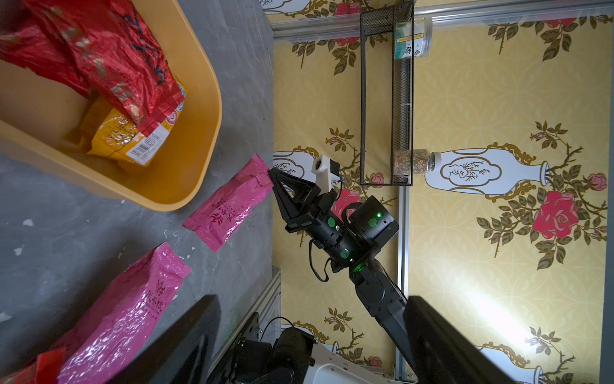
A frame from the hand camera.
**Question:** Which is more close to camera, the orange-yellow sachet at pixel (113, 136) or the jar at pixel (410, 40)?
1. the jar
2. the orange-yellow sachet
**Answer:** 2

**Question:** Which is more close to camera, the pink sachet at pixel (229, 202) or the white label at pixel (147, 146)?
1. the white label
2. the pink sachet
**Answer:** 1

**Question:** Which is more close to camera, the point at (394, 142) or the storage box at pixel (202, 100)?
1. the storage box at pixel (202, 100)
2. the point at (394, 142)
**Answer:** 1

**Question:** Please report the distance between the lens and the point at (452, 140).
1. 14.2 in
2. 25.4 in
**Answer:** 2

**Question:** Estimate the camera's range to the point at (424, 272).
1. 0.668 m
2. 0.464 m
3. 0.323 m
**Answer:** 1

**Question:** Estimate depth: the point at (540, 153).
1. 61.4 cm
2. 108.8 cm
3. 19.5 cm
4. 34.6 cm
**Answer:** 1

